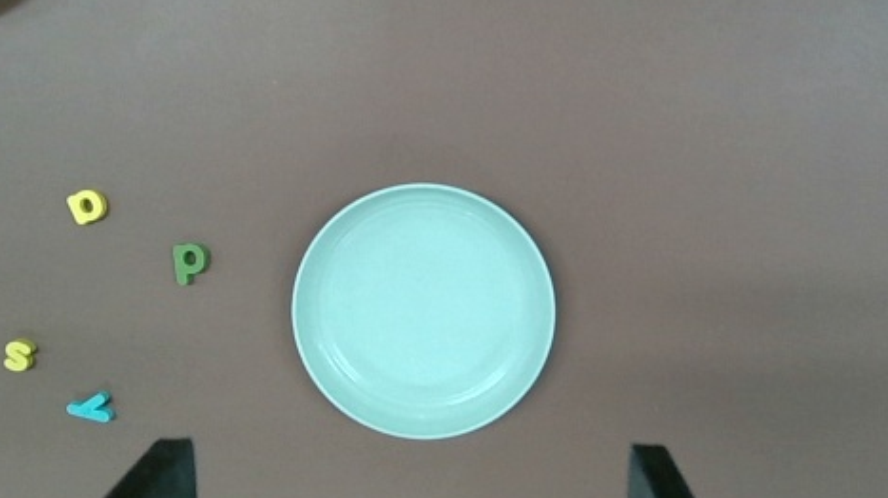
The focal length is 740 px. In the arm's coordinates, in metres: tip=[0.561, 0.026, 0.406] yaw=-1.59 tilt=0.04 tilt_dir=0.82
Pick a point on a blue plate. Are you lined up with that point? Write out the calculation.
Blue plate: at (421, 289)
Spot straight below the gripper: (464, 225)
Error right in the picture ≈ -0.034 m
Error up in the picture ≈ -0.052 m
Picture right, in the arm's axes = (cos(yaw), sin(yaw)) = (cos(-1.59), sin(-1.59)) = (-0.019, -1.000)
Picture up, in the arm's axes = (-sin(yaw), cos(yaw)) = (1.000, -0.019)
Move = error right × picture right + error up × picture up = -0.034 × (-0.019, -1.000) + (-0.052) × (1.000, -0.019) = (-0.051, 0.035) m
New position = tip + move = (0.561, 0.026) + (-0.051, 0.035) = (0.510, 0.061) m
Distance to move = √((-0.051)² + 0.035²) = 0.062 m
Lined up (within 0.02 m)? 0.062 ≥ 0.02, so no
